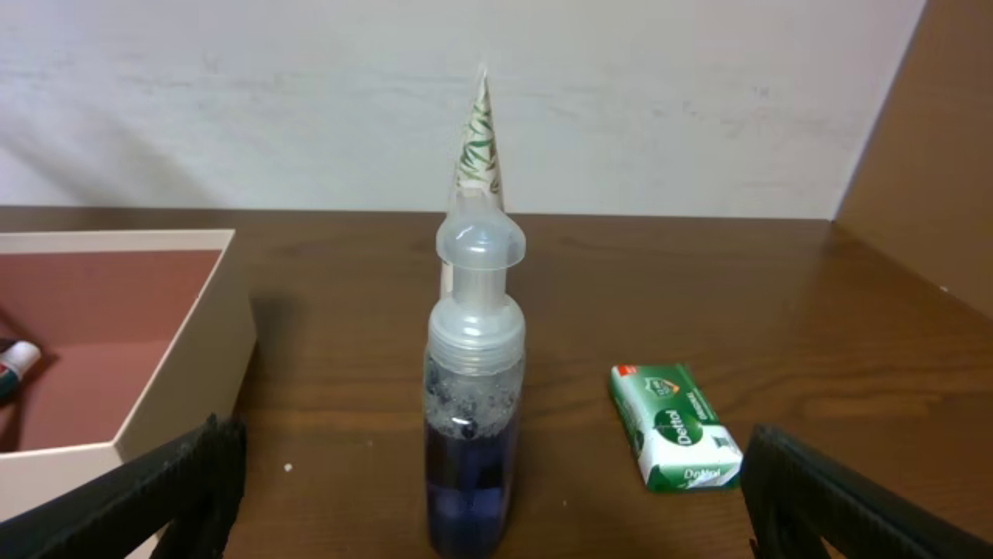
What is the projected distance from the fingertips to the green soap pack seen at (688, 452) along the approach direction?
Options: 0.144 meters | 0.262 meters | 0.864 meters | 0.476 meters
0.144 meters
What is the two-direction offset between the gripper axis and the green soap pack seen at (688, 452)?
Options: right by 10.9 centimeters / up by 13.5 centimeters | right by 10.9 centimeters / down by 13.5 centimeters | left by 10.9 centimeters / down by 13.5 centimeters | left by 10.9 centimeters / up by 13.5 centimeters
right by 10.9 centimeters / down by 13.5 centimeters
